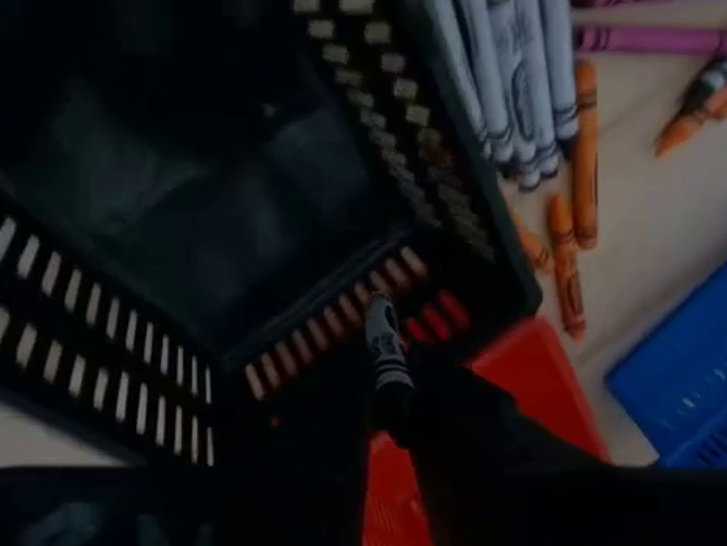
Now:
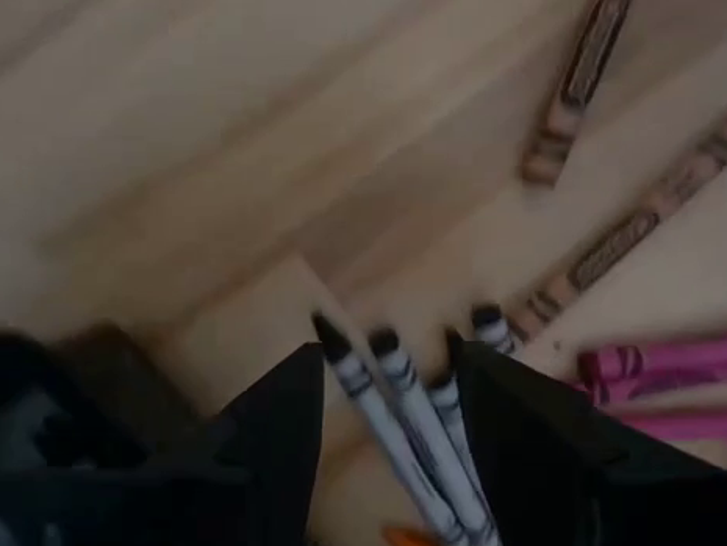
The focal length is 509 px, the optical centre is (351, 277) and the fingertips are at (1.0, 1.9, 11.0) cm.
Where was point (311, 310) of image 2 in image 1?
out of view
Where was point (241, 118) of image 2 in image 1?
out of view
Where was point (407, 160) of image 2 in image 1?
out of view
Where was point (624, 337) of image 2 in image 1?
out of view
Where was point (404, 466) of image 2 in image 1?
[453, 63]
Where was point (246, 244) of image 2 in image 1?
out of view
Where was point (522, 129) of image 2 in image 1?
out of view
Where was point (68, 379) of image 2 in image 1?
out of view
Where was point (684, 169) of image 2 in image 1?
out of view
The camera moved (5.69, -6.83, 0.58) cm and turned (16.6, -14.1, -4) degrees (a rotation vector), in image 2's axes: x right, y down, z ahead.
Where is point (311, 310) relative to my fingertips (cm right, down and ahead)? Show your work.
Match in image 1: out of view, so can't triangulate
Estimated depth ≈ 13.6 cm
Right of the camera = (x - centre x) * depth / focal length = (311 - 351) * 13.6 / 509 = -1.1 cm
Down from the camera = (y - centre y) * depth / focal length = (310 - 277) * 13.6 / 509 = 0.9 cm
Offset = (right, down, depth) - fingertips = (-1.1, 0.9, 13.6) - (1.0, 1.9, 11.0) = (-2.1, -1.0, 2.6) cm
Is that point where the fingertips would close? no
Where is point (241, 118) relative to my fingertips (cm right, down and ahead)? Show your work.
Match in image 1: out of view, so can't triangulate
Estimated depth ≈ 12.0 cm
Right of the camera = (x - centre x) * depth / focal length = (241 - 351) * 12.0 / 509 = -2.6 cm
Down from the camera = (y - centre y) * depth / focal length = (118 - 277) * 12.0 / 509 = -3.7 cm
Offset = (right, down, depth) - fingertips = (-2.6, -3.7, 12.0) - (1.0, 1.9, 11.0) = (-3.6, -5.6, 1.0) cm
Is that point where the fingertips would close? no
